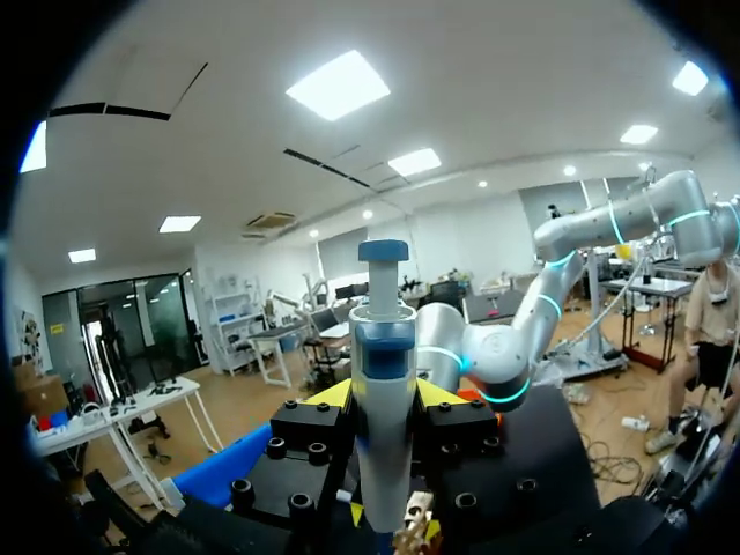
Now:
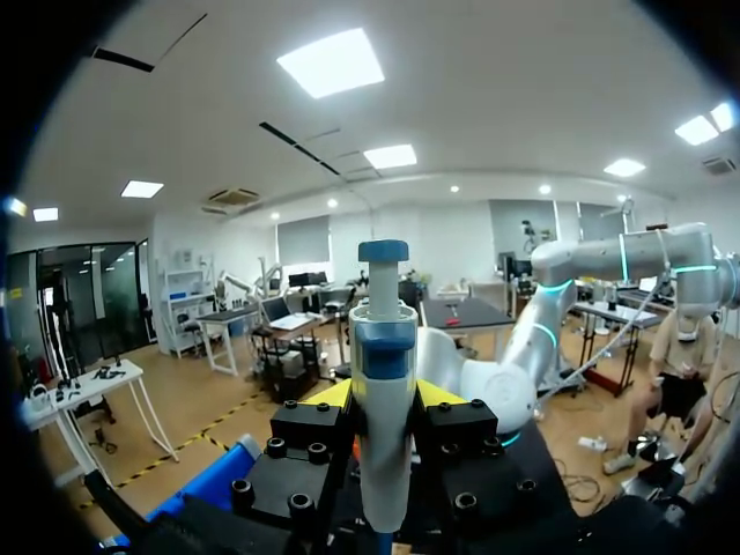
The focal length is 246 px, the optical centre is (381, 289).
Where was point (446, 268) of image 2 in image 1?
[487, 264]
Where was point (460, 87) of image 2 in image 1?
[462, 85]
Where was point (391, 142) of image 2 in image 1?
[411, 149]
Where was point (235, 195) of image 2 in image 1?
[272, 219]
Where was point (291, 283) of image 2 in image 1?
[338, 296]
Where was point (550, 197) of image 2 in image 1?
[577, 177]
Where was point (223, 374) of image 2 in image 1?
[277, 386]
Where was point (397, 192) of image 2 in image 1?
[428, 195]
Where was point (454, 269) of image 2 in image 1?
[495, 264]
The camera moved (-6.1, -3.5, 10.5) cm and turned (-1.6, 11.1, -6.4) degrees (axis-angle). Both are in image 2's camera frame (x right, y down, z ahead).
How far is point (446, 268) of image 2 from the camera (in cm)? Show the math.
Same point in image 1: (487, 264)
Lens distortion: too large to triangulate
Depth ~ 509.2 cm
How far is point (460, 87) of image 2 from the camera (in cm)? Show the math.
Same point in image 1: (462, 85)
Lens distortion: too large to triangulate
Depth ~ 139.8 cm
